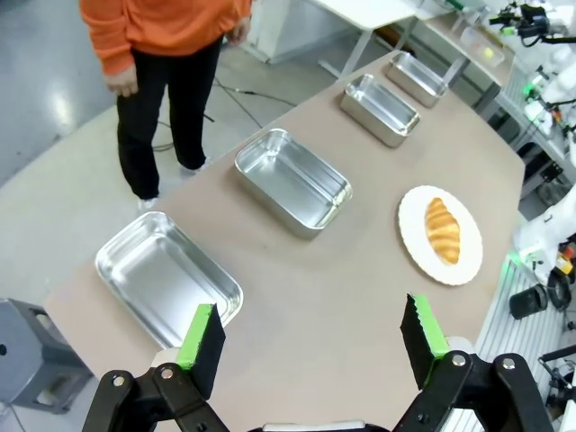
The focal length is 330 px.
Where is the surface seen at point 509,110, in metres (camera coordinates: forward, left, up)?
(1.375, -1.172, 0.584)

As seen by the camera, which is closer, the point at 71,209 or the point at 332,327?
the point at 332,327

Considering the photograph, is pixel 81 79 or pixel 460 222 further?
pixel 81 79

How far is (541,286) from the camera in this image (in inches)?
28.44

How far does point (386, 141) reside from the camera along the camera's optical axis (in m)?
0.694

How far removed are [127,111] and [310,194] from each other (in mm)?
695

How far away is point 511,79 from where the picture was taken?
154.4cm

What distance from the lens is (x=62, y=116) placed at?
1500 millimetres

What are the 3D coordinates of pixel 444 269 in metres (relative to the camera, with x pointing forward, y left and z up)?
(0.579, -0.303, -0.094)

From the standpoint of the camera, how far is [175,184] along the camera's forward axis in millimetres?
1498

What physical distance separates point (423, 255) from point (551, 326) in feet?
2.397

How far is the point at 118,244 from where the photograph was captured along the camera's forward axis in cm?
40.4

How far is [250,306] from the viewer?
0.462 m

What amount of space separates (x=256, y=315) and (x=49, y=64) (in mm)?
2318

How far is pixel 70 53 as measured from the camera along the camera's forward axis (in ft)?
5.621

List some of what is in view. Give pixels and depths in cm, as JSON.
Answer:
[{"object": "bread", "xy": [442, 230], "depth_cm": 59.6}]

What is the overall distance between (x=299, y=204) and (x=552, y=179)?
182.8cm

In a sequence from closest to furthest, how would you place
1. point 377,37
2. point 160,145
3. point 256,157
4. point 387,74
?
point 256,157, point 387,74, point 160,145, point 377,37
